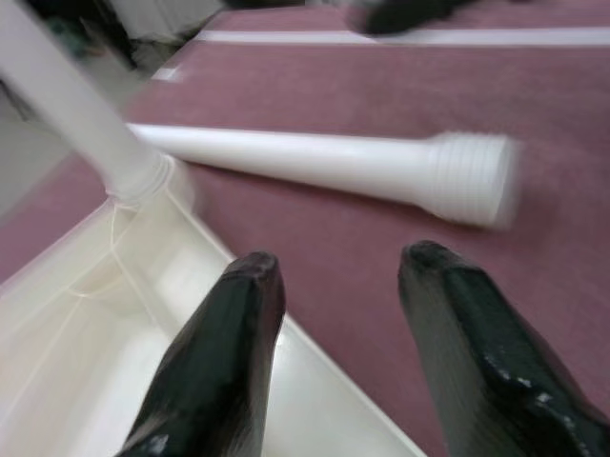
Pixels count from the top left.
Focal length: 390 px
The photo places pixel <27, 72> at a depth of 7.7 in.
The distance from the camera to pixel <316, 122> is 12.5 in.
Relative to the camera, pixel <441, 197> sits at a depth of 7.7 in.
